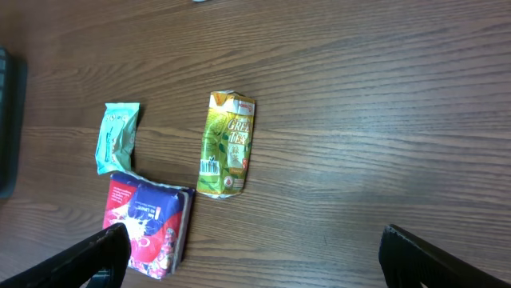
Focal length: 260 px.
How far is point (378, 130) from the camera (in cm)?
30.9
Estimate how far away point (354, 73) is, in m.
0.325
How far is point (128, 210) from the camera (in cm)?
37.0
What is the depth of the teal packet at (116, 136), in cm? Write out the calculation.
True size: about 11.9 cm
Edge pixels: (111, 171), (121, 103)
Size in the image = sqrt((121 - 111)^2 + (171 - 103)^2) = 69 px
Depth = focal length * true size / size in the image = 260 * 11.9 / 69 = 44.8 cm
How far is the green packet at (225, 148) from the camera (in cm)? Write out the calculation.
True size: about 13.3 cm
Edge pixels: (220, 197), (232, 91)
Size in the image = sqrt((232 - 220)^2 + (197 - 91)^2) = 107 px
Depth = focal length * true size / size in the image = 260 * 13.3 / 107 = 32.3 cm
